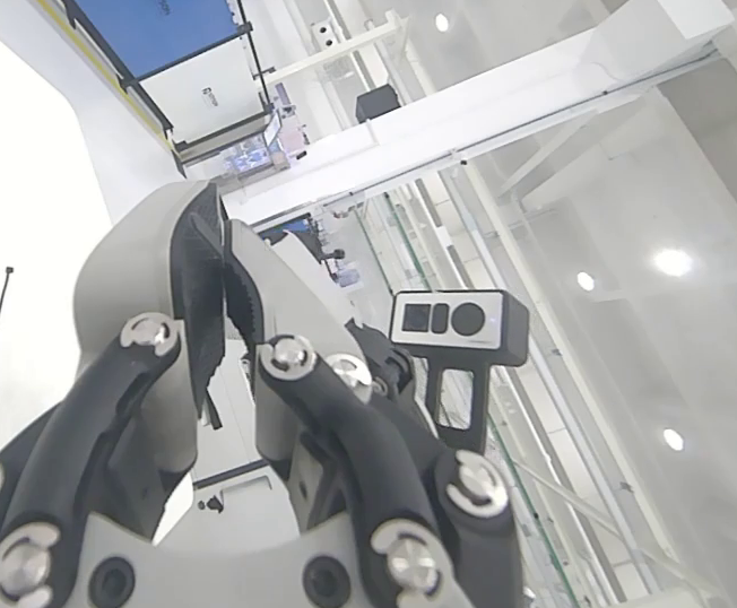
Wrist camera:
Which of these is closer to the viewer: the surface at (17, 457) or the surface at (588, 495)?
the surface at (17, 457)
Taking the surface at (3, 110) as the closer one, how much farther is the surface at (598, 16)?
286.1cm
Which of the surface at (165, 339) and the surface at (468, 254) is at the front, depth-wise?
the surface at (165, 339)
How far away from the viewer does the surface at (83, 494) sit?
6.7cm
